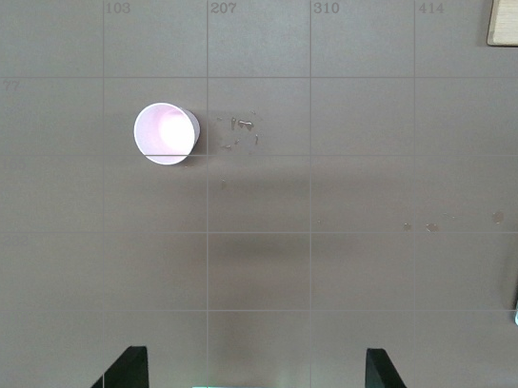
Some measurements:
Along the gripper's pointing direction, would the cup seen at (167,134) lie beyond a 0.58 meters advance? Nope.
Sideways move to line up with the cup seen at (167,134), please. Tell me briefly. 0.16 meters to the left.
